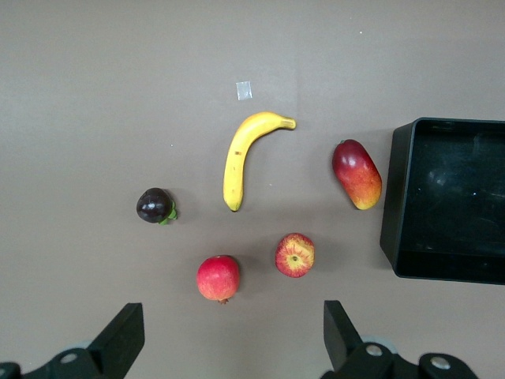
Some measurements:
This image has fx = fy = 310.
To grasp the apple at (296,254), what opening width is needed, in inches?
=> 2.5 inches
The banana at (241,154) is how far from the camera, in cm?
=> 51.4 centimeters
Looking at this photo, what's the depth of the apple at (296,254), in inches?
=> 20.0 inches
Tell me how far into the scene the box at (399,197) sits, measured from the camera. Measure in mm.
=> 465 millimeters
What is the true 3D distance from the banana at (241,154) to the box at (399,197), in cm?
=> 25.9 centimeters
